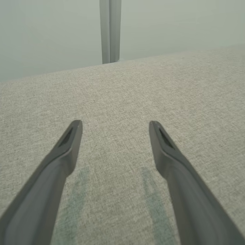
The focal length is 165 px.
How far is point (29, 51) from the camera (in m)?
0.52
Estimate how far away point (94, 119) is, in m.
0.17
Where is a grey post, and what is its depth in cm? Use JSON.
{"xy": [110, 31], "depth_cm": 57.0}
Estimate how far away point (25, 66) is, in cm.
53.9
